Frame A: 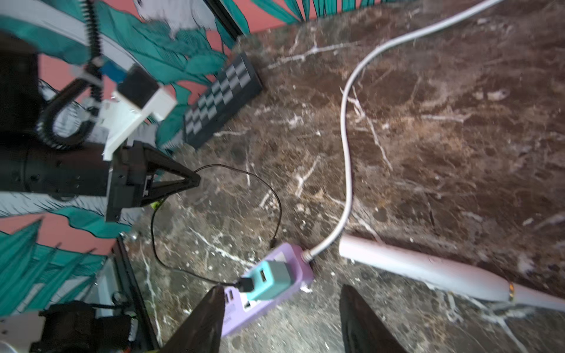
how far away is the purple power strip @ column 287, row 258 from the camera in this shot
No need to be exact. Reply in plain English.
The z-distance from the camera to the purple power strip @ column 287, row 258 is 0.25 m.
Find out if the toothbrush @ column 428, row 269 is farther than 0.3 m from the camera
No.
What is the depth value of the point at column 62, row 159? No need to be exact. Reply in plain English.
Measured from the camera, the point at column 62, row 159 is 0.18 m away.
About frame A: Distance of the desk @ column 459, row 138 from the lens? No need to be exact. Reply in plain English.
Seen from the camera, the desk @ column 459, row 138 lies at a depth of 0.22 m.
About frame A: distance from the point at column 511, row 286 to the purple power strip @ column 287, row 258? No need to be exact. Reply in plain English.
The straight-line distance between the point at column 511, row 286 and the purple power strip @ column 287, row 258 is 0.20 m.
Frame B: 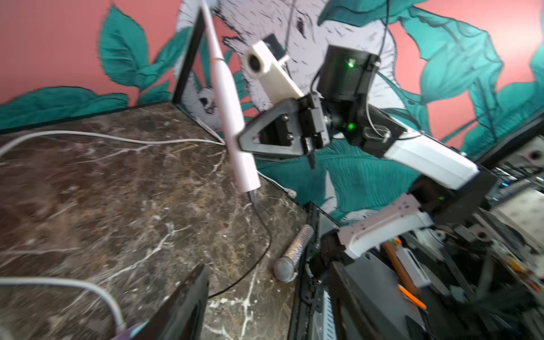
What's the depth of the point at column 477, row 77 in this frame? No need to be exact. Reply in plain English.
From where the picture was taken, the point at column 477, row 77 is about 0.53 m away.
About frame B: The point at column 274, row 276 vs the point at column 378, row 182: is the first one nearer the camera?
Yes.
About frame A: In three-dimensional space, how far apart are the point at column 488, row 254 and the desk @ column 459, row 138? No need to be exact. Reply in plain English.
The straight-line distance between the point at column 488, row 254 and the desk @ column 459, row 138 is 0.12 m.
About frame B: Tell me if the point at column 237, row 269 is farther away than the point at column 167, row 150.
No.
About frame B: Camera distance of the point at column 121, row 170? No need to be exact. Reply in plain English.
The depth of the point at column 121, row 170 is 0.47 m.
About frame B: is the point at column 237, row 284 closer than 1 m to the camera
Yes.
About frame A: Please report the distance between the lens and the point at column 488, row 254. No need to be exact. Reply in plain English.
The depth of the point at column 488, row 254 is 0.18 m.
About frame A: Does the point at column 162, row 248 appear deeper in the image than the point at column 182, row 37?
No.
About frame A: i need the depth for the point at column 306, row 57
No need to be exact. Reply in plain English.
The distance between the lens and the point at column 306, row 57 is 0.42 m.
